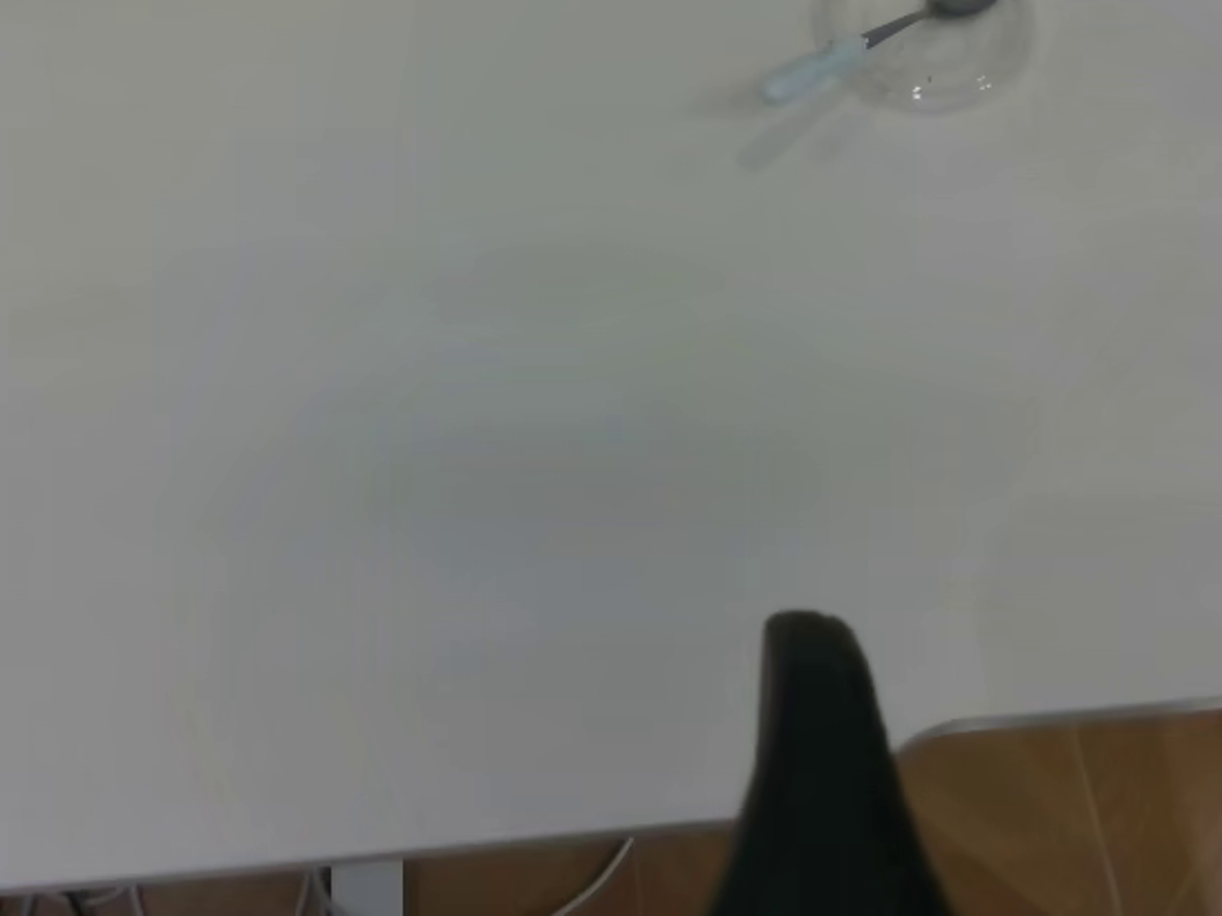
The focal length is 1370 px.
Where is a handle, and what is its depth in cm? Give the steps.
Pixel: (838, 54)
Edge pixels: (764, 95), (866, 44)
Apparent span = √((866 - 764)² + (95 - 44)²) = 114 px
Actual span ≈ 5.0 cm
Distance = focal length × actual span / apparent span = 1370 × 5.0 / 114 = 60.1 cm
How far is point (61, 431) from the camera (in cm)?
51.1
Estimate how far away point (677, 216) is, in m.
0.547
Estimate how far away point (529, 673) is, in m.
0.469
